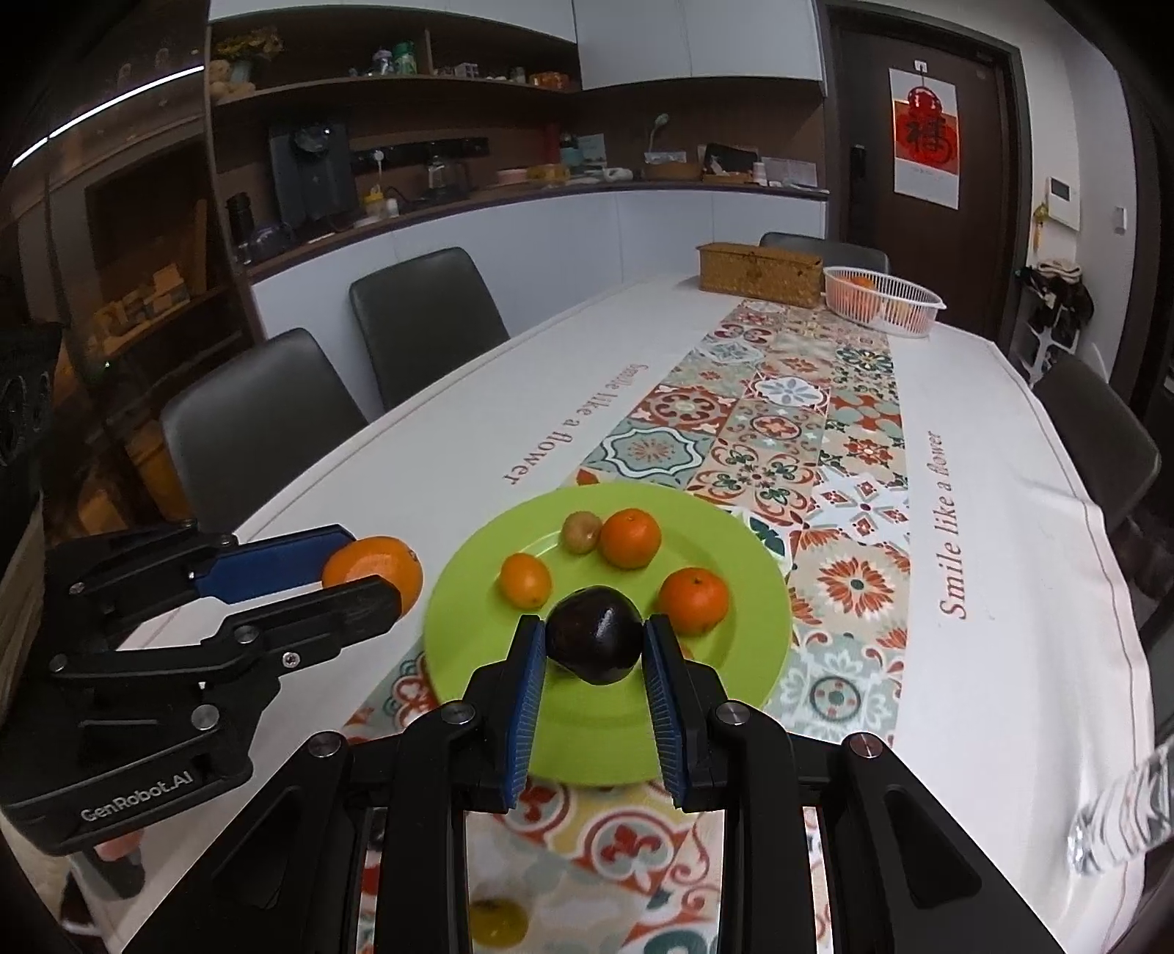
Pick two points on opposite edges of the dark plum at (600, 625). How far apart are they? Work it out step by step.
Actual span: about 2.6 cm
Opposite edges: (570, 673), (621, 593)
Apparent span = sqrt((621 - 570)^2 + (673 - 593)^2) = 95 px
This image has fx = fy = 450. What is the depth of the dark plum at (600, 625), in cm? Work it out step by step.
Distance = focal length * actual span / apparent span = 450 * 2.6 / 95 = 12.3 cm
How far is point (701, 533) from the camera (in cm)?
30.1
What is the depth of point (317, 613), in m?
0.099
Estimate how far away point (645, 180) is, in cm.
165.8
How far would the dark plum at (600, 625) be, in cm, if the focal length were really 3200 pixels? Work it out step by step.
Distance = focal length * actual span / apparent span = 3200 * 2.6 / 95 = 87.6 cm
